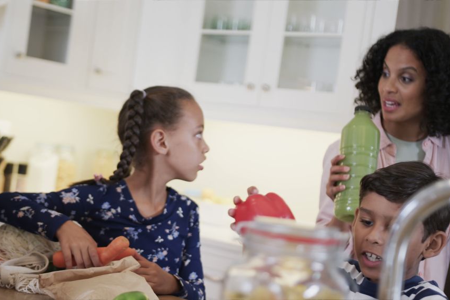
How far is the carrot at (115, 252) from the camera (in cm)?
103.7
